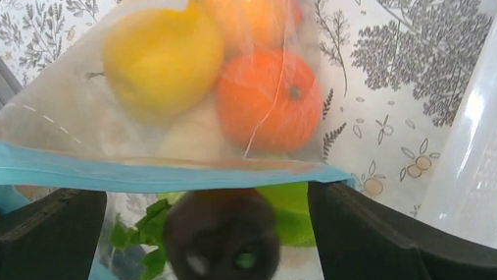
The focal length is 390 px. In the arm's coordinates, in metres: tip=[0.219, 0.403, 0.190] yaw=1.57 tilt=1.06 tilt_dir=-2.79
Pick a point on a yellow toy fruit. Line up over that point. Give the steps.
Yellow toy fruit: pixel (163, 54)
Going straight down, the gripper lands at: (206, 179)
Offset right in the picture ~ -0.074 m
Offset up in the picture ~ 0.076 m
Picture right, in the arm's axes = (cos(yaw), sin(yaw)) = (cos(1.57), sin(1.57)) = (0.001, 1.000)
Picture up, in the arm's axes = (-sin(yaw), cos(yaw)) = (-1.000, 0.001)
Move = offset right * picture right + offset up * picture up = -0.074 * (0.001, 1.000) + 0.076 * (-1.000, 0.001) = (-0.076, -0.074) m
Target = tip + move = (0.219, 0.403) + (-0.076, -0.074) = (0.143, 0.329) m
Length of the move = sqrt((-0.076)**2 + (-0.074)**2) = 0.106 m
Lined up before moving (within 0.02 m)? 0.106 >= 0.02, so no
